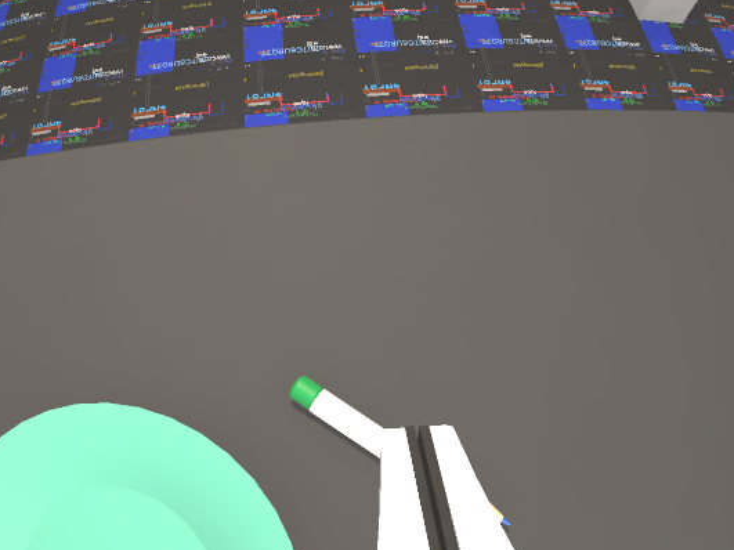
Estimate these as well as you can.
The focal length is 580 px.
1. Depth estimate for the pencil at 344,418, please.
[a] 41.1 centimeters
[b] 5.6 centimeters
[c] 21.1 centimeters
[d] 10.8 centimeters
c
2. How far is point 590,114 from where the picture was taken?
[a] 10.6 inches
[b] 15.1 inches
a
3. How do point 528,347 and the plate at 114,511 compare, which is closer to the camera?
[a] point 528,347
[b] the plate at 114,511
b
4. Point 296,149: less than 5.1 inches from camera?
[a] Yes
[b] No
b
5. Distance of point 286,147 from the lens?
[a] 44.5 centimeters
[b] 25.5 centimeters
b
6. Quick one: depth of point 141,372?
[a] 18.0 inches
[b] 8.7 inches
b
